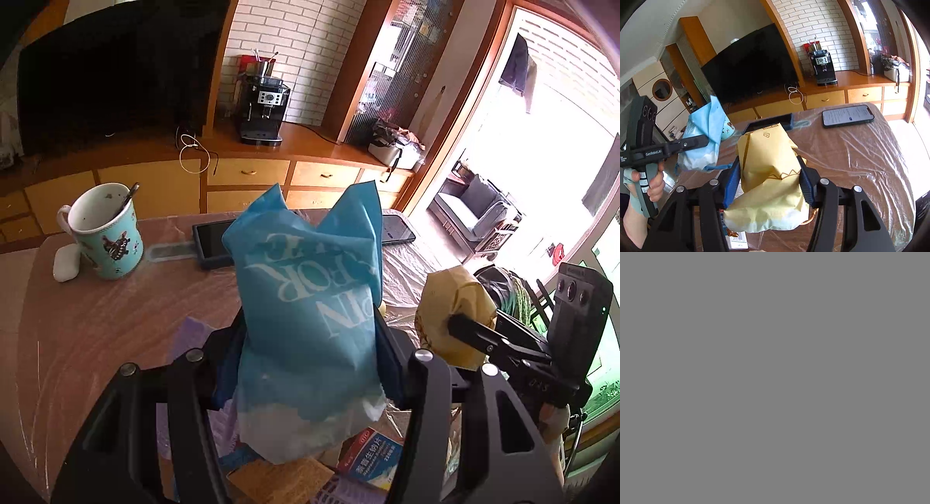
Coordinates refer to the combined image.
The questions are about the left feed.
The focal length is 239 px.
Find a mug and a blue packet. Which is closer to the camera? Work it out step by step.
Mug: at (106, 232), depth ≈ 17.1 cm
Blue packet: at (306, 294), depth ≈ 8.9 cm
Compare the depths: 8.9 < 17.1
Closer: blue packet
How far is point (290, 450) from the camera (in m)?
0.071
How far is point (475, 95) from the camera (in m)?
1.019
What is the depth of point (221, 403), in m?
0.061
